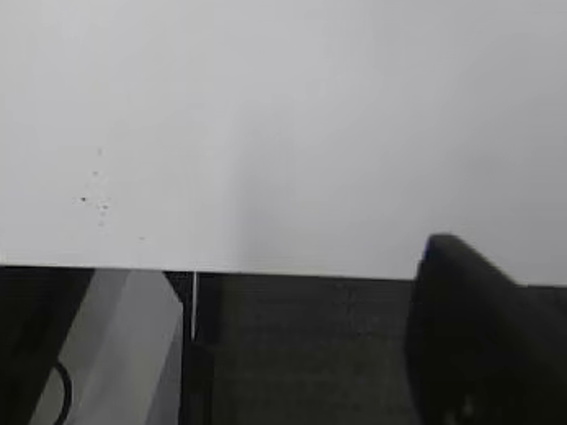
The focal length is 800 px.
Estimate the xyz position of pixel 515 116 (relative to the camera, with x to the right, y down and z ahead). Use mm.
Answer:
(71, -30, 253)

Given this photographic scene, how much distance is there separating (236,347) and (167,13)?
63.7 centimetres

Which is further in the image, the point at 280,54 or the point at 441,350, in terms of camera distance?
the point at 280,54

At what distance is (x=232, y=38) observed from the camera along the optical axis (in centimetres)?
24.4

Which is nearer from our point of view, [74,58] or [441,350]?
[441,350]

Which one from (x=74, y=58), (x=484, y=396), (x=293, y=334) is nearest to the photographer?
(x=484, y=396)

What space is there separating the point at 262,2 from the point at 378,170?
6.4 cm

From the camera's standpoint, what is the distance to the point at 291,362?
0.854 m

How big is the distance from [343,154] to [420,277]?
5.47 inches

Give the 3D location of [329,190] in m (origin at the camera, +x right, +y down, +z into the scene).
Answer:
(0.014, -0.007, 0.256)

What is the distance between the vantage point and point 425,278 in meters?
0.115

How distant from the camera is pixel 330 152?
9.97 inches

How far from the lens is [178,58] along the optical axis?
24.5 centimetres

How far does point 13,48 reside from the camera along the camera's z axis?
9.53 inches

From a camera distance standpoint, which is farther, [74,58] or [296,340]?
[296,340]

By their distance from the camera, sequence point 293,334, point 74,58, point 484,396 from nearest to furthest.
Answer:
point 484,396, point 74,58, point 293,334

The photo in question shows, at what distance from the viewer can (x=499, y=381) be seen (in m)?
0.095

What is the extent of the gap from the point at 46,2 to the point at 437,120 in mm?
127

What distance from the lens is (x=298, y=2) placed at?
242 millimetres

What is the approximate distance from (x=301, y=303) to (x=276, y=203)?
1.938ft

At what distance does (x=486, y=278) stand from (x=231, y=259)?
0.158 meters

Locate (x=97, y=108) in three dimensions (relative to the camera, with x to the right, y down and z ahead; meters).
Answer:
(-0.059, -0.033, 0.247)

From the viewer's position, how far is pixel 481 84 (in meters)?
0.251
